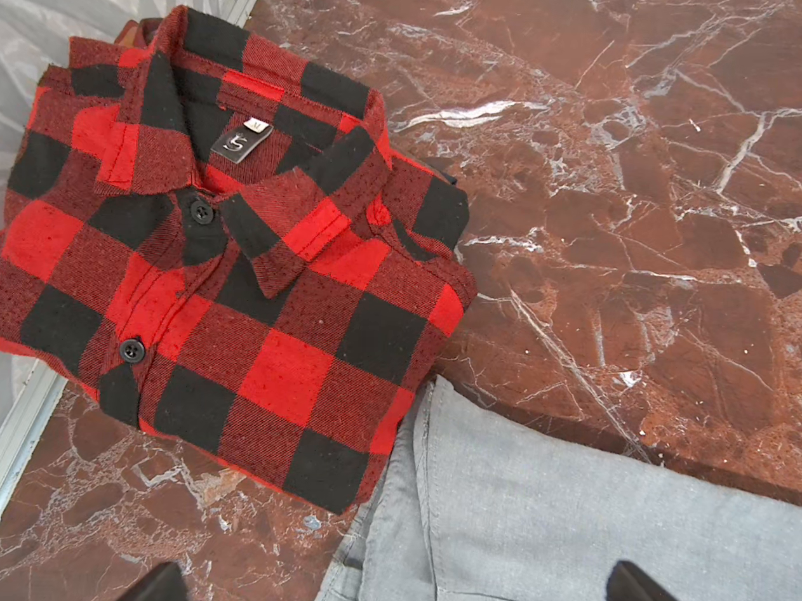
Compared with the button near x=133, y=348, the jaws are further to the right in the image.
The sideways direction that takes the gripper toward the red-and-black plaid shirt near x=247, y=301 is left.
